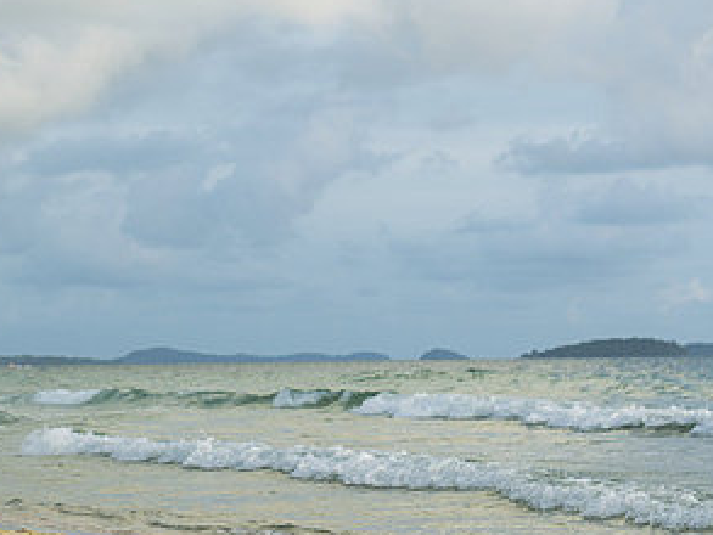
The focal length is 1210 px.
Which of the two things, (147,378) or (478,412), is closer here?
(478,412)

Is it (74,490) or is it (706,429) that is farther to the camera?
(706,429)

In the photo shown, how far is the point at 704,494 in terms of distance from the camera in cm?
1176

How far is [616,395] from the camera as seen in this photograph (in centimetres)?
3299

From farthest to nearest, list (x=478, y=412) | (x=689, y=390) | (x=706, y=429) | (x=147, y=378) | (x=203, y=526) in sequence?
(x=147, y=378) → (x=689, y=390) → (x=478, y=412) → (x=706, y=429) → (x=203, y=526)

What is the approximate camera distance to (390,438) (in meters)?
19.3

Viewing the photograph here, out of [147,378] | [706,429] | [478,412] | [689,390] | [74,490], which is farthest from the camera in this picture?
[147,378]

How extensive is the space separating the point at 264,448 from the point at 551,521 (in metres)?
6.12

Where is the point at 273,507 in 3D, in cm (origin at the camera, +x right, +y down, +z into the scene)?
(-80, 229, 1165)

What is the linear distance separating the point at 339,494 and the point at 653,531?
356cm

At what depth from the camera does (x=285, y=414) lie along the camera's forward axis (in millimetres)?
27391

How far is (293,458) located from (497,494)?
12.0ft

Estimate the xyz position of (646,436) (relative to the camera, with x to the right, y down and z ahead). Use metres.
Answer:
(4.73, 2.76, 20.42)

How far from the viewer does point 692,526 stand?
408 inches

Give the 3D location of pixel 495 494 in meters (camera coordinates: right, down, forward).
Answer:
(1.37, 2.26, 12.29)

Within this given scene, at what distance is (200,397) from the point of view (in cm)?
3653

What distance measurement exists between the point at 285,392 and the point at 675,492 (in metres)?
23.6

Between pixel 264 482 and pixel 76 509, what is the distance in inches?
116

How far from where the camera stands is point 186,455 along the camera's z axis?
54.1 ft

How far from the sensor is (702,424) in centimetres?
2140

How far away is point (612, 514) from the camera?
10.8 meters

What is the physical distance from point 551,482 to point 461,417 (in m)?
14.8

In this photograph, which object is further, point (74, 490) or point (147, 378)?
point (147, 378)
